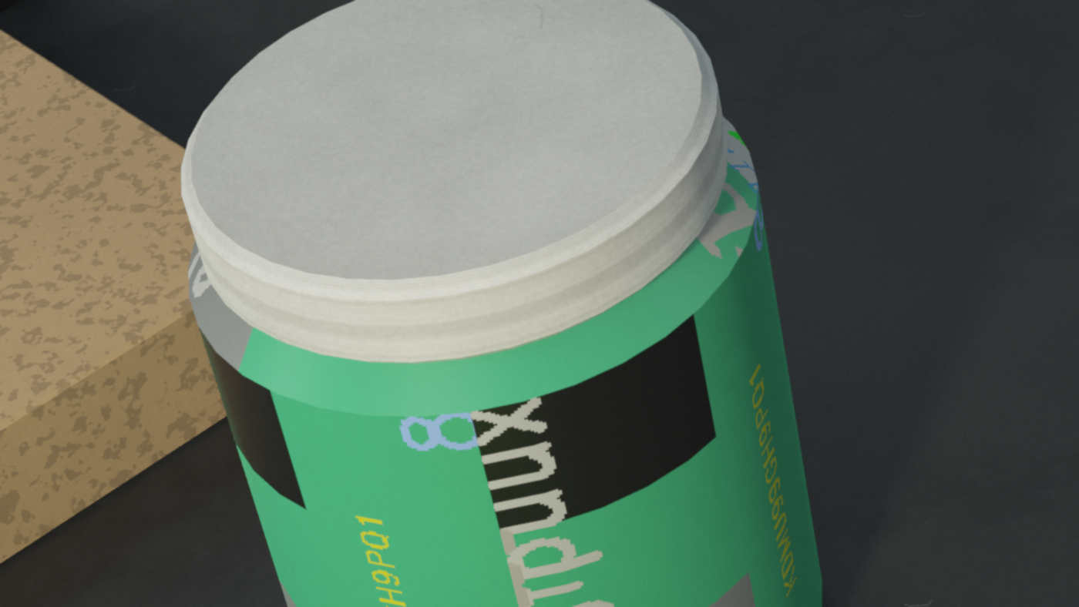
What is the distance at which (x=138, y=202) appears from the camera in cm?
57.3

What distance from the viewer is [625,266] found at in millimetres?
411

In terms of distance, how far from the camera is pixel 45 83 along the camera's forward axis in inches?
24.09

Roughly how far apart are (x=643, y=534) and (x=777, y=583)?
0.037m

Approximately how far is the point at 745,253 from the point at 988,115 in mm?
177

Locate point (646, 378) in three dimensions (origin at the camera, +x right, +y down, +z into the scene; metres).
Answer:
(0.015, 0.011, 0.418)

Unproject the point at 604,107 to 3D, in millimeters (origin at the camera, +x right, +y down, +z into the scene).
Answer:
(9, -28, 427)

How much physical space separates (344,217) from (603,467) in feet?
0.167

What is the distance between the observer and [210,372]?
55.4 cm

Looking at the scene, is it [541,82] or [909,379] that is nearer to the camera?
[541,82]

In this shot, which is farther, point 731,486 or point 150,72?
point 150,72

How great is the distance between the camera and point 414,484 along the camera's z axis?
0.421m

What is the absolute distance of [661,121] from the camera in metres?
0.422

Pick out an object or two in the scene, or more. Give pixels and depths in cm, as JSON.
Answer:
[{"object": "jar", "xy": [499, 313], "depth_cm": 40.6}]

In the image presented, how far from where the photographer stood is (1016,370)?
0.533 meters

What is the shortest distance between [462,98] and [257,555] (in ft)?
0.416

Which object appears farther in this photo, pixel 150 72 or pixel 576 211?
pixel 150 72

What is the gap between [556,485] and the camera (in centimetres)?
42.2
